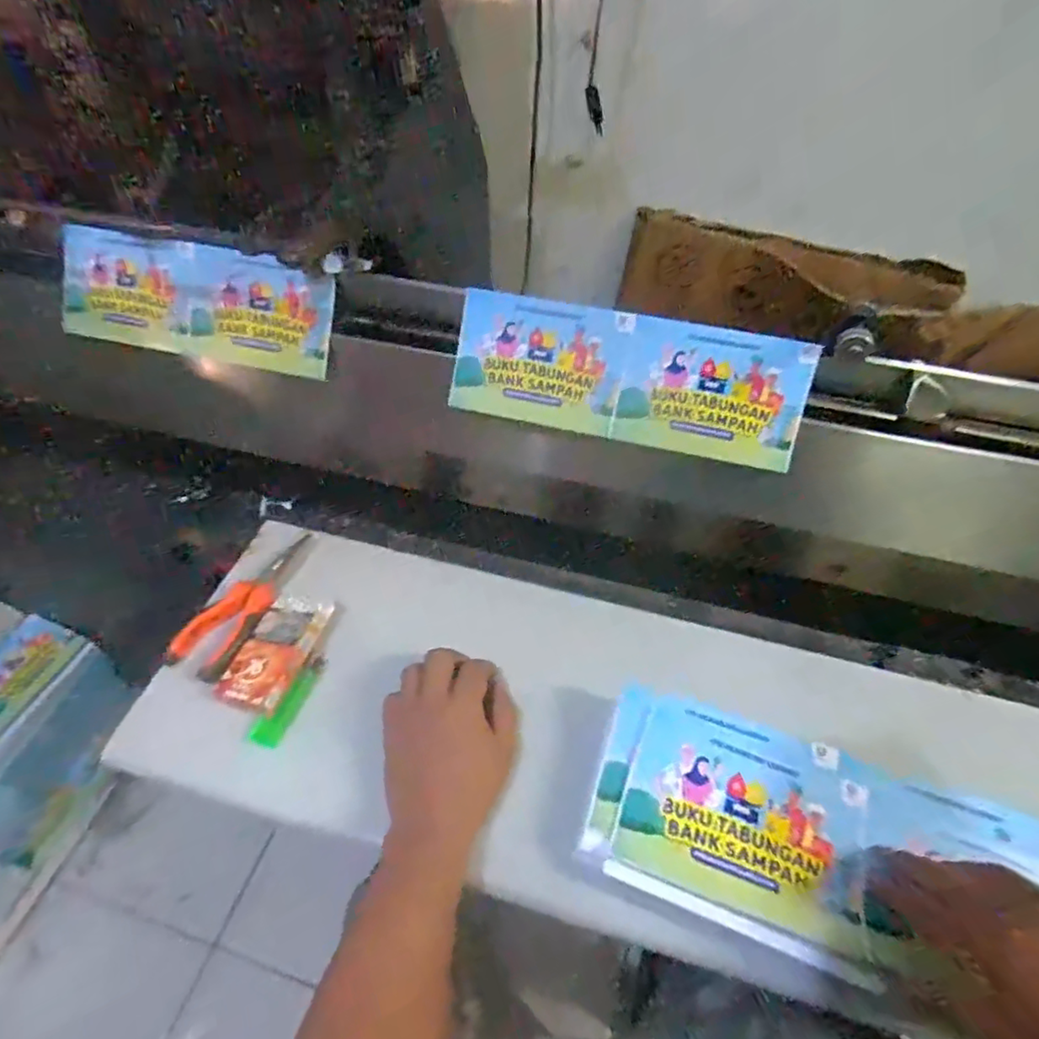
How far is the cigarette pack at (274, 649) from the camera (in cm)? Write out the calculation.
Edges: (320, 602), (240, 708)
Actual size across the line of sight ≈ 10.9 cm
Size in the image = √((320 - 240)² + (708 - 602)²) = 133 px
Focal length ≈ 600 px
Depth = focal length · actual size / size in the image = 600 · 10.9 / 133 = 49.2 cm
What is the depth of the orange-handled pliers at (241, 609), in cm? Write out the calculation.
Edges: (310, 532), (203, 680)
Actual size across the line of sight ≈ 16.1 cm
Size in the image = √((310 - 203)² + (680 - 532)²) = 183 px
Depth = focal length · actual size / size in the image = 600 · 16.1 / 183 = 52.8 cm
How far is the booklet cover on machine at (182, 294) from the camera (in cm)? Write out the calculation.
Edges: (63, 275), (332, 324)
Actual size across the line of sight ≈ 27.3 cm
Size in the image = √((332 - 63)² + (324 - 275)²) = 273 px
Depth = focal length · actual size / size in the image = 600 · 27.3 / 273 = 60.0 cm
